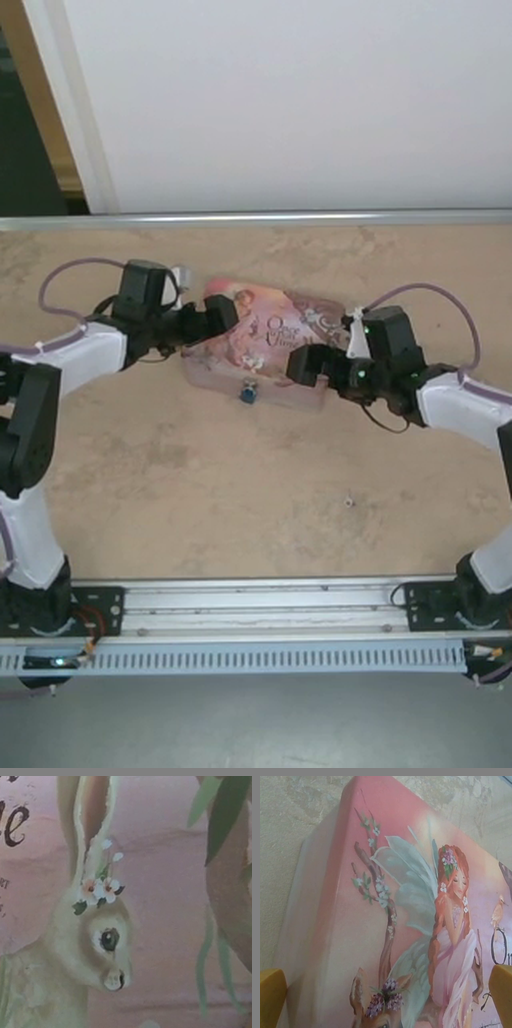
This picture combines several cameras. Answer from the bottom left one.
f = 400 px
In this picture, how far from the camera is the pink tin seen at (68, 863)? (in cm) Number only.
8.8
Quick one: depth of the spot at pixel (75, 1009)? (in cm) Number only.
8.3
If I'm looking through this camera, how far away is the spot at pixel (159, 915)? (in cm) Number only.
7.4
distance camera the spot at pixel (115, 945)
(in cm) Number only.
7.9
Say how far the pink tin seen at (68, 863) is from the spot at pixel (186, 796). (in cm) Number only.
2.9
